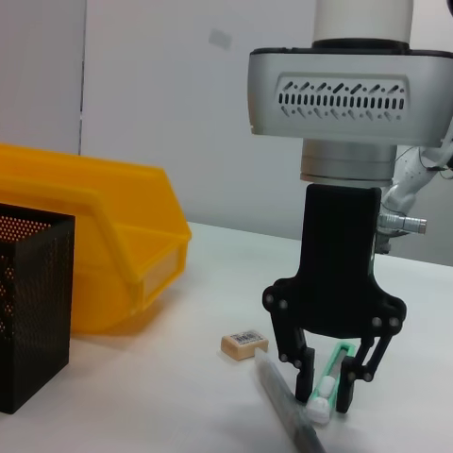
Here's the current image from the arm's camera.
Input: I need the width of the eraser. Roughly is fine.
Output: 21 mm.
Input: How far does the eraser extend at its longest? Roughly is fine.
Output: 39 mm.
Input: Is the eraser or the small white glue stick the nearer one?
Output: The small white glue stick.
